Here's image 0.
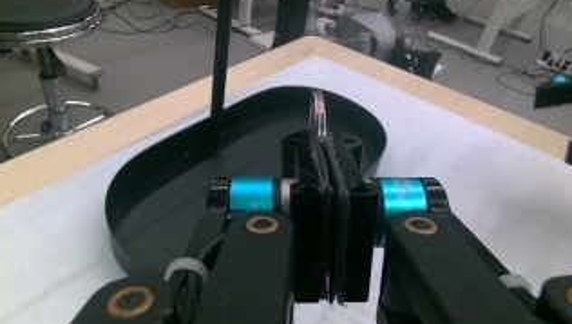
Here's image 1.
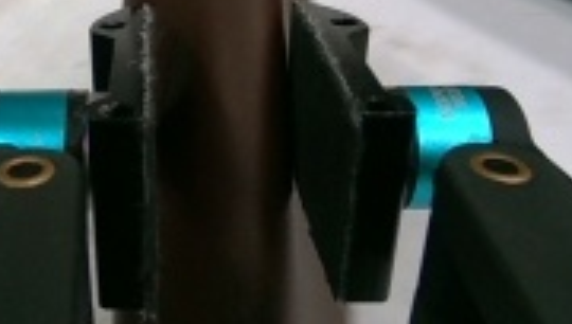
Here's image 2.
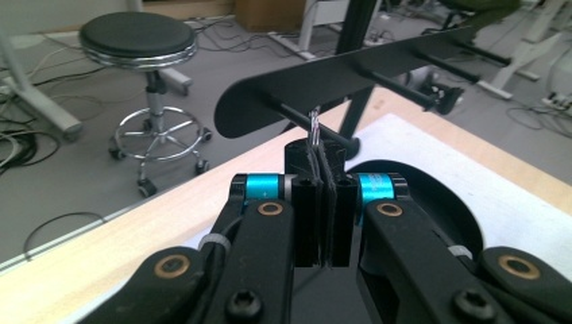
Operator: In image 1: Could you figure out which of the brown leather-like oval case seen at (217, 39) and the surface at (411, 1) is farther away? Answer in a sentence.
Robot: For the brown leather-like oval case seen at (217, 39) versus the surface at (411, 1), the deeper object is the surface at (411, 1).
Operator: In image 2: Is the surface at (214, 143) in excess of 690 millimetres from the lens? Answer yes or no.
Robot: yes
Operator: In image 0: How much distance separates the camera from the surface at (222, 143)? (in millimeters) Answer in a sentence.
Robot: From the lens, the surface at (222, 143) is about 399 millimetres away.
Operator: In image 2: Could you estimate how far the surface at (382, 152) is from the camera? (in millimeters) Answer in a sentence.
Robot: The surface at (382, 152) appears at a camera distance of 413 millimetres.
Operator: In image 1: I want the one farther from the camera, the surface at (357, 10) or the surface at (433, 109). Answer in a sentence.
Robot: Out of the surface at (357, 10) and the surface at (433, 109), the one further from the camera is the surface at (357, 10).
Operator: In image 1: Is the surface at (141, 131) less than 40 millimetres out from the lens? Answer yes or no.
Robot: no
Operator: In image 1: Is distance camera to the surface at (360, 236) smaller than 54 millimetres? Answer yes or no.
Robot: no
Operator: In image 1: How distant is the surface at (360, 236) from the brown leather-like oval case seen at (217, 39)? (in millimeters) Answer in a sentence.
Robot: The actual distance between the brown leather-like oval case seen at (217, 39) and the surface at (360, 236) is close to 39 millimetres.
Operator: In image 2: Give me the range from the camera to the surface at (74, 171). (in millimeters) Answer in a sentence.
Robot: Looking through the camera, the surface at (74, 171) is about 1087 millimetres away.
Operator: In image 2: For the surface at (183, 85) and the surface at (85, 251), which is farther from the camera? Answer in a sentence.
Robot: Of the two, the surface at (183, 85) and the surface at (85, 251), the farther is the surface at (183, 85).
